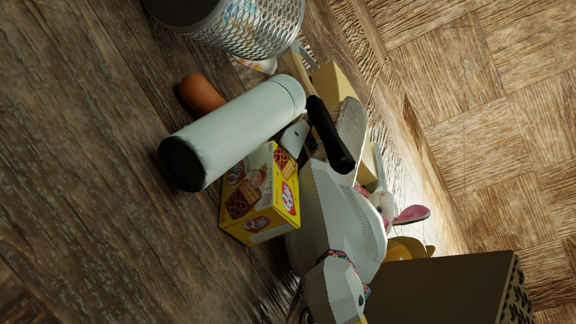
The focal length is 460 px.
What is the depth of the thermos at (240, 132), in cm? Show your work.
Opposite edges: (165, 173), (304, 91)
True span parallel to the image plane ≈ 19.7 cm
Span in the image = √((304 − 165)² + (173 − 91)²) = 161 px
Depth = focal length × true span ÷ span in the image = 460 × 19.7 ÷ 161 = 56.3 cm
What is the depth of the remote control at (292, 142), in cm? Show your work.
Opposite edges: (305, 120), (289, 155)
True span parallel to the image plane ≈ 7.2 cm
Span in the image = √((305 − 289)² + (155 − 120)²) = 38 px
Depth = focal length × true span ÷ span in the image = 460 × 7.2 ÷ 38 = 87.2 cm
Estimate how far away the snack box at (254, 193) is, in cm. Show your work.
Opposite edges: (259, 146), (259, 243)
True span parallel to the image plane ≈ 12.3 cm
Span in the image = 243 − 146 = 97 px
Depth = focal length × true span ÷ span in the image = 460 × 12.3 ÷ 97 = 58.3 cm
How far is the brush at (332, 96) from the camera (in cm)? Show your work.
Opposite edges: (323, 64), (376, 181)
True span parallel to the image plane ≈ 29.0 cm
Span in the image = √((376 − 323)² + (181 − 64)²) = 128 px
Depth = focal length × true span ÷ span in the image = 460 × 29.0 ÷ 128 = 104.2 cm
